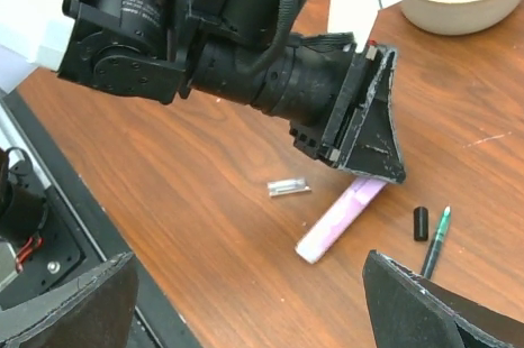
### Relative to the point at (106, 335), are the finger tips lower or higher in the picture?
higher

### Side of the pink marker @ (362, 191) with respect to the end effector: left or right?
right

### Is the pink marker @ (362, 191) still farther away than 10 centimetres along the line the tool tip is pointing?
yes

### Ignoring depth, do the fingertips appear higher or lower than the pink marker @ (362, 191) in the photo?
lower

